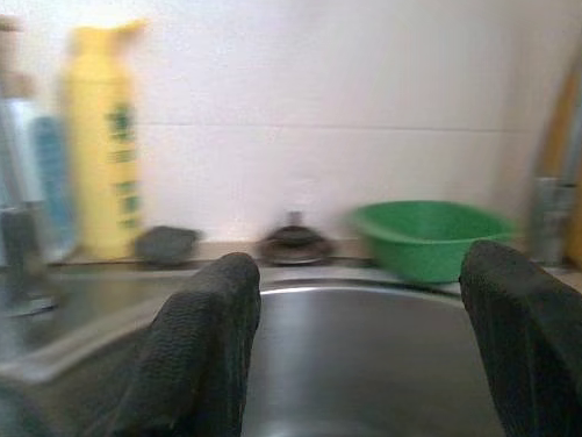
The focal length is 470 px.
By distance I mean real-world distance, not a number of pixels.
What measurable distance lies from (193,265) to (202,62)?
179mm

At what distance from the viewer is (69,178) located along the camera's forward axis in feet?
1.286

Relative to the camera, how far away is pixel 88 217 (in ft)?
1.308

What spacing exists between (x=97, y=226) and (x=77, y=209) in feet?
0.066

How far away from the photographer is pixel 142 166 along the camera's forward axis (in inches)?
17.08

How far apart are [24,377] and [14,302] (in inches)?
3.49

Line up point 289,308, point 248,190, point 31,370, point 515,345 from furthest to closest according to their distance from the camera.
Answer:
1. point 248,190
2. point 289,308
3. point 31,370
4. point 515,345

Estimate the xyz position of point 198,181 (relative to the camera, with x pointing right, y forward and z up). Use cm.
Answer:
(-8.6, 44.5, 3.4)

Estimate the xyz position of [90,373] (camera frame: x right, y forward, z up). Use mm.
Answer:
(-122, 292, -95)

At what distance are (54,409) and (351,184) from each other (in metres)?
0.313

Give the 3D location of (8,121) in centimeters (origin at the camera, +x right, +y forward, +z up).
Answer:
(-17.6, 30.7, 6.1)

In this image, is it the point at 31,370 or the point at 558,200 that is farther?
the point at 558,200

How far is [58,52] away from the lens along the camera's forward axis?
39.7cm

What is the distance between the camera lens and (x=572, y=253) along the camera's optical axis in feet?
1.351

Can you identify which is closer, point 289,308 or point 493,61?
point 289,308

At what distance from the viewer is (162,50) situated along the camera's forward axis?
41.4cm

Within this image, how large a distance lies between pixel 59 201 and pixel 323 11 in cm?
27.9

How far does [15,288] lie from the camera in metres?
0.330

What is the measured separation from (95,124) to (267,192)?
15.9cm

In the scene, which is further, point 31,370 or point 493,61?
point 493,61

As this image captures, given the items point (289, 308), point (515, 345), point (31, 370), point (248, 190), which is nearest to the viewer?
point (515, 345)

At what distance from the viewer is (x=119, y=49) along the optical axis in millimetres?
393

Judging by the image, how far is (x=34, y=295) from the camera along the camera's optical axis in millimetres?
332
